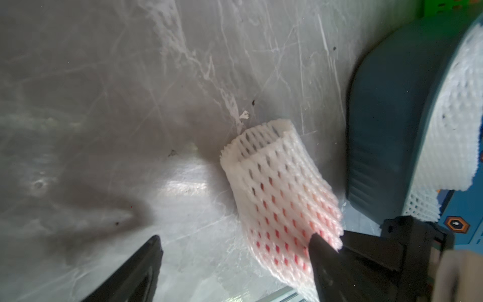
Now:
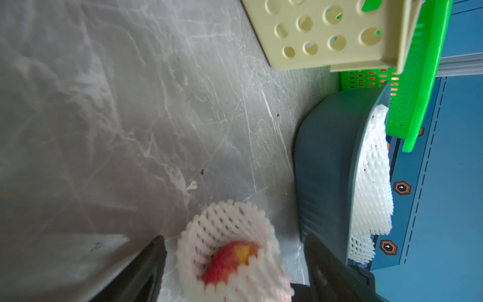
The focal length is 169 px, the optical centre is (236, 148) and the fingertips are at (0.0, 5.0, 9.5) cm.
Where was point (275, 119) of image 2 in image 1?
[330, 53]
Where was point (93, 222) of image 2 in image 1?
[169, 131]
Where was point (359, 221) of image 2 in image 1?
[425, 174]
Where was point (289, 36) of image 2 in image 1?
out of view
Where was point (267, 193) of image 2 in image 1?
[315, 138]
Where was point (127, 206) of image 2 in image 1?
[193, 123]
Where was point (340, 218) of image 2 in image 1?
[402, 168]
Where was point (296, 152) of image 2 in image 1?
[353, 95]
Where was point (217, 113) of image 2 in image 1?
[269, 40]
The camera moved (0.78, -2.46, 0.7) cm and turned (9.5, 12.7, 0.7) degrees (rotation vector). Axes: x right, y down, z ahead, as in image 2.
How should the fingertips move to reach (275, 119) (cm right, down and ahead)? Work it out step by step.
Same point in image 1: (330, 53)
Lens distortion: small, but non-square pixels can throw off triangulation
Depth by eye: about 16.2 cm
Right of the camera: about 3.7 cm
Down from the camera: about -2.6 cm
From the fingertips = (right, down, depth) - fingertips = (3.7, -2.6, 16.2) - (0.0, 5.0, 9.5) = (3.7, -7.6, 6.7) cm
Would the fingertips close on that exact spot? no
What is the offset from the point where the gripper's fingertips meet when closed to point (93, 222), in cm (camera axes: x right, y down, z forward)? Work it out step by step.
Same point in image 1: (169, 131)
Lens distortion: small, but non-square pixels can throw off triangulation
Depth by eye: about 7.6 cm
Right of the camera: about -6.4 cm
Down from the camera: about 3.1 cm
From the fingertips = (right, down, depth) - fingertips = (-6.4, 3.1, 7.6) - (0.0, 5.0, 9.5) = (-6.4, -1.9, -1.9) cm
Would the fingertips close on that exact spot? no
